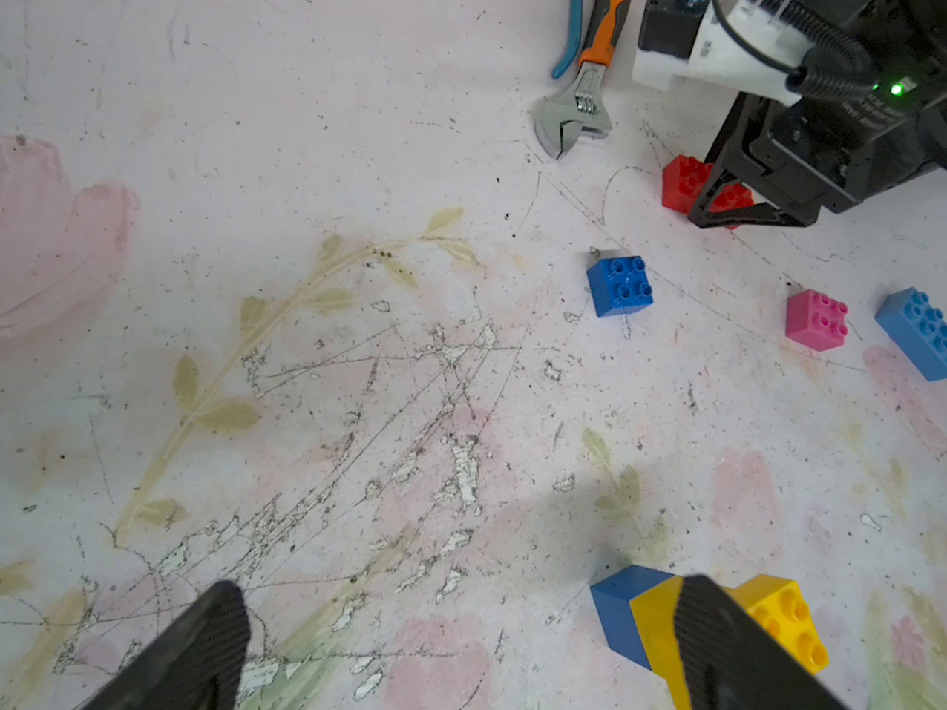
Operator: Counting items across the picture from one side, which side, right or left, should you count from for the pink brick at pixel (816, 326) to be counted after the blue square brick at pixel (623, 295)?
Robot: Left
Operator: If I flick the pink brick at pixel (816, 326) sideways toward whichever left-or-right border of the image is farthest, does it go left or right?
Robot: Left
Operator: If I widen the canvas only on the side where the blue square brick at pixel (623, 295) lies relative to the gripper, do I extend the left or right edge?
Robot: Right
